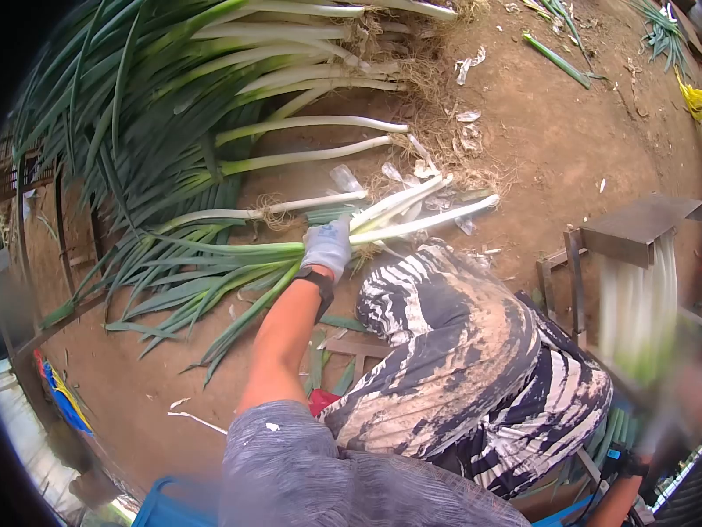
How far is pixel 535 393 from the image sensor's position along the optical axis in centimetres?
25.3

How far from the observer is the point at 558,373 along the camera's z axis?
24.5cm

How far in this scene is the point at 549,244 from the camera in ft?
1.729

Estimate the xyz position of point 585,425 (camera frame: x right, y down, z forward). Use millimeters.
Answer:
(256, 183, 173)

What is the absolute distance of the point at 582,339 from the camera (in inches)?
14.89

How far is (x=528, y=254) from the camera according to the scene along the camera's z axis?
1.775ft

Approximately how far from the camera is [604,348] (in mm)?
339

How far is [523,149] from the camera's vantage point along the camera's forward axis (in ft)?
1.630

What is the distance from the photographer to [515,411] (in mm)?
260

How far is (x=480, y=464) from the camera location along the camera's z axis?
0.255 m
